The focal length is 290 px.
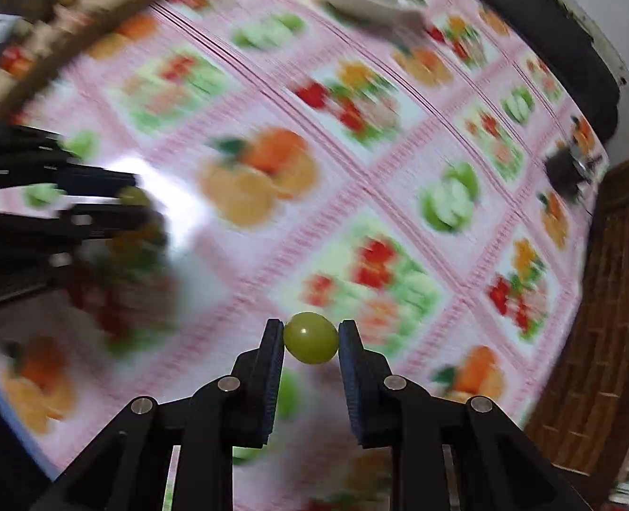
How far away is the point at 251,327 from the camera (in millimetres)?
190

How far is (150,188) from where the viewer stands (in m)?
0.192

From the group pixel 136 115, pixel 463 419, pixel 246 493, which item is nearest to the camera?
pixel 463 419

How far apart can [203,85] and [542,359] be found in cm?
44.2

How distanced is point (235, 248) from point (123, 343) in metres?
0.107

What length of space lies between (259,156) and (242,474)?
244 mm

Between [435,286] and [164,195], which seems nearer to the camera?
[164,195]

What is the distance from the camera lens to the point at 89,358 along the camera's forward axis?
0.505 ft

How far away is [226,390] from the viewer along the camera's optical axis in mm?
74

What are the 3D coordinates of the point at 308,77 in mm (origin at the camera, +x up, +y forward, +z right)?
(171, 242, -5)

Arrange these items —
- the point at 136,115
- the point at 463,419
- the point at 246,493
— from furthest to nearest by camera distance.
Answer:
the point at 136,115, the point at 246,493, the point at 463,419

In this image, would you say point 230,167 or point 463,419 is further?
point 230,167

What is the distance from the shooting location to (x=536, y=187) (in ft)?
0.919

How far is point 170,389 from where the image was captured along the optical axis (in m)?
0.165

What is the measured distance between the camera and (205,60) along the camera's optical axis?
22.3cm

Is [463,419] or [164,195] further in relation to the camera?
[164,195]

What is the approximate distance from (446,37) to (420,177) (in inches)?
10.66

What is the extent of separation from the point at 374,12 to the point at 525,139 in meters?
0.262

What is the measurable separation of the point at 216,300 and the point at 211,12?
324 millimetres

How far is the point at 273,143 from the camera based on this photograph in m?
0.221

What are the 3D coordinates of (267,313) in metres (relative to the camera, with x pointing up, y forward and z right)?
(-0.039, 0.195, -0.032)

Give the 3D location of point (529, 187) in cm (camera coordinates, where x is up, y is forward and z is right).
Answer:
(8.1, 27.6, 26.2)

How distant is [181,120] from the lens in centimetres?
20.8
